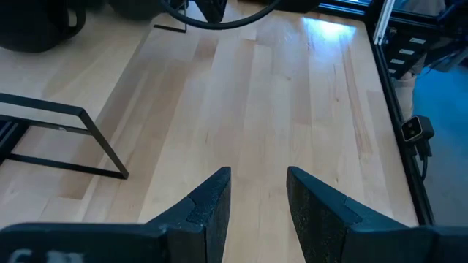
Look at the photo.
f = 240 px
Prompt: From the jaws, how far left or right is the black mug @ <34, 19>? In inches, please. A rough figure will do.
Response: 10 left

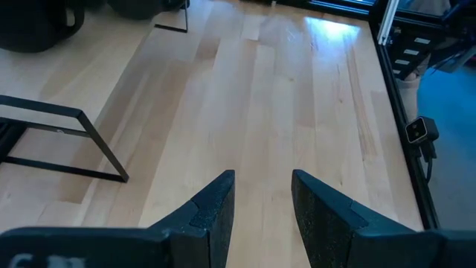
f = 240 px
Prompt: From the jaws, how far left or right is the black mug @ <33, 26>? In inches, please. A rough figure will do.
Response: 10 left

